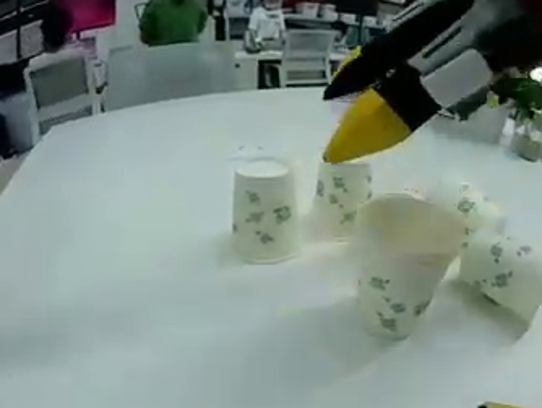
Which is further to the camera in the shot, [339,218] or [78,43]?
[78,43]

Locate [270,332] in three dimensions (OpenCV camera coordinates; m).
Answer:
(-0.003, 0.098, 0.253)

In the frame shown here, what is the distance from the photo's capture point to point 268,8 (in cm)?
383.0

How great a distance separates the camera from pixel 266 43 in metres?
3.733

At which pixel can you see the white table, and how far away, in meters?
(104, 303), 0.283 meters

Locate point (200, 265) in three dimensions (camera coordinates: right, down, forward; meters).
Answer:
(-0.070, 0.058, 0.328)

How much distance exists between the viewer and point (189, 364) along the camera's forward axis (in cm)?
22.7

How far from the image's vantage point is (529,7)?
0.109 m

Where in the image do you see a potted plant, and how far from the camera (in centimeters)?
(526, 108), 64.1 centimeters

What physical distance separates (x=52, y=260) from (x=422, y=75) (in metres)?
0.399

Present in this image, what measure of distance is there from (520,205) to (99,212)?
62.5 centimetres

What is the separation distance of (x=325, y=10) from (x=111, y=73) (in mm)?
5253

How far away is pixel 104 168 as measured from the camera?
1.869ft

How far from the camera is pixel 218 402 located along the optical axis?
0.200 metres

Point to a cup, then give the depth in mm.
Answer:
(510, 270), 233 mm

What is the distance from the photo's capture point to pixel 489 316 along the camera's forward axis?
0.249m

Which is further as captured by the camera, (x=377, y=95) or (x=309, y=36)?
(x=309, y=36)

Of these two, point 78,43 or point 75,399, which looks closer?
point 75,399

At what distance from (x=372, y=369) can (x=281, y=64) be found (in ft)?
10.086

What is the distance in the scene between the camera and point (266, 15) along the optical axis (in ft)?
12.399
